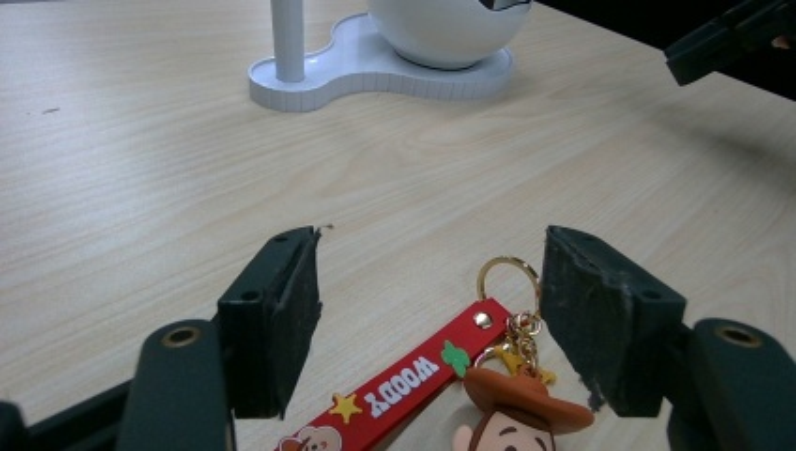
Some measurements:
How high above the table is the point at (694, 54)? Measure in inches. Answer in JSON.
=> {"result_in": 2.5}
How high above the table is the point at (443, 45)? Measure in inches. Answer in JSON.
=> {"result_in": 1.6}
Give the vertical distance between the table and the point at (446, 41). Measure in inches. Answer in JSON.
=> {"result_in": 1.8}
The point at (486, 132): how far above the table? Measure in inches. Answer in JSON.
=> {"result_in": 0.0}
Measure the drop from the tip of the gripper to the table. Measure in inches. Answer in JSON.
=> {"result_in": 2.5}
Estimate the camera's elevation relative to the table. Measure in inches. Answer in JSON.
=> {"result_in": 5.7}
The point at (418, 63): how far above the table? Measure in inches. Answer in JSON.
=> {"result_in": 0.7}
